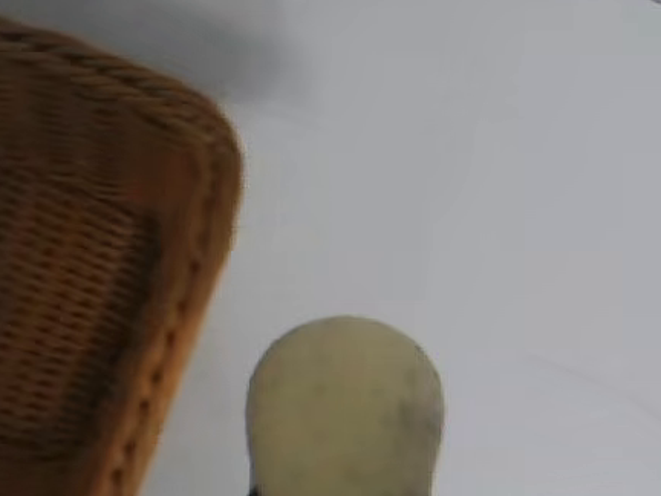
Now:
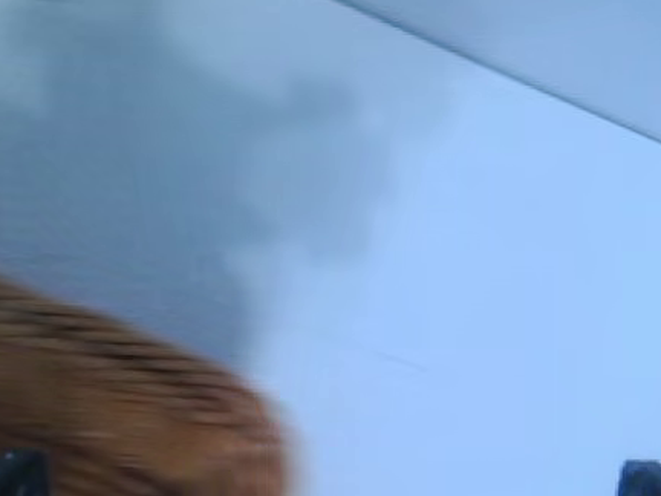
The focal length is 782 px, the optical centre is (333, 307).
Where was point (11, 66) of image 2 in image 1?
out of view
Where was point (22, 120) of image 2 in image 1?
out of view
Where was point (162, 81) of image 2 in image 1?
out of view
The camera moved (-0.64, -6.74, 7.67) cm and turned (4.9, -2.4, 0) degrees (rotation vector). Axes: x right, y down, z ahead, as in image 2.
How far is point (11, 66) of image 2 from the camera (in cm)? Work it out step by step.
In image 1: out of view, so can't triangulate
Estimated depth ≈ 30.1 cm
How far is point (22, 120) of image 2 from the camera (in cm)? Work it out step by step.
In image 1: out of view, so can't triangulate
Estimated depth ≈ 29.6 cm
